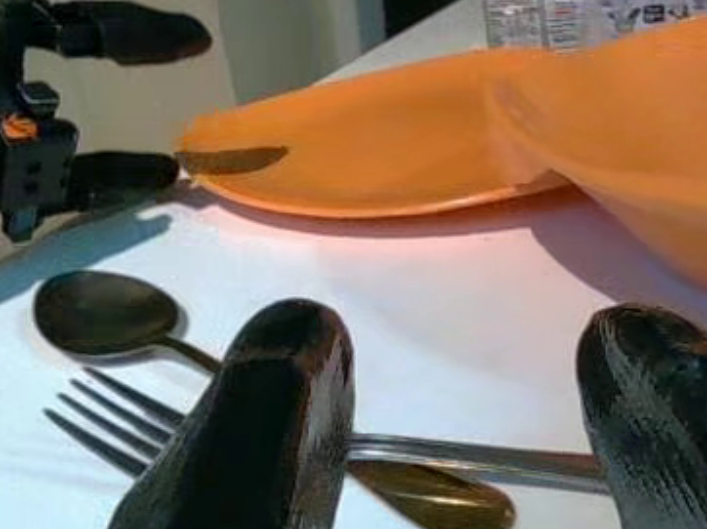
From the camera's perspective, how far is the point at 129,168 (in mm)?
356

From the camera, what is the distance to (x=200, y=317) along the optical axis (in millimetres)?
267

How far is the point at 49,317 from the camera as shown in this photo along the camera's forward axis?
0.909ft

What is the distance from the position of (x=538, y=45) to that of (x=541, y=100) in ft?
0.743

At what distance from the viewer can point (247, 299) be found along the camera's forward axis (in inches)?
10.78

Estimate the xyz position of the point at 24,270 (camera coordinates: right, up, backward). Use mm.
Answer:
(-131, -2, -324)

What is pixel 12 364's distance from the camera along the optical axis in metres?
0.260

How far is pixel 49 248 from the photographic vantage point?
34.0 centimetres

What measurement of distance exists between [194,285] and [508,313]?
0.116 metres

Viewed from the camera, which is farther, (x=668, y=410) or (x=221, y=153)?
(x=221, y=153)

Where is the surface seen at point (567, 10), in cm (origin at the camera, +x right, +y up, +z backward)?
(12.9, 15.3, -46.7)

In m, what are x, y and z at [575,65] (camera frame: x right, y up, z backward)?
(0.084, 0.076, -0.295)

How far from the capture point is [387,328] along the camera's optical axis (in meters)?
0.243

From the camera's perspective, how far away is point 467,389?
0.690ft

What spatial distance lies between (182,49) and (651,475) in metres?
0.281

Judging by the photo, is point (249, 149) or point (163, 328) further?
point (249, 149)

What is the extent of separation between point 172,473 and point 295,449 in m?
0.010

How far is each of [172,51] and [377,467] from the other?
0.200 meters

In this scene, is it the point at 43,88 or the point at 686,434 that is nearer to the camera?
the point at 686,434

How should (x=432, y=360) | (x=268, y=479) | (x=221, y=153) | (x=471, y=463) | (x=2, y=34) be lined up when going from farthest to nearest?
(x=221, y=153) > (x=2, y=34) > (x=432, y=360) > (x=471, y=463) > (x=268, y=479)

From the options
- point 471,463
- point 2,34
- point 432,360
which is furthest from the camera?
point 2,34

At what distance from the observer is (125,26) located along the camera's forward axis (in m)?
0.304

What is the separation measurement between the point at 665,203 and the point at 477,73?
30.6 cm
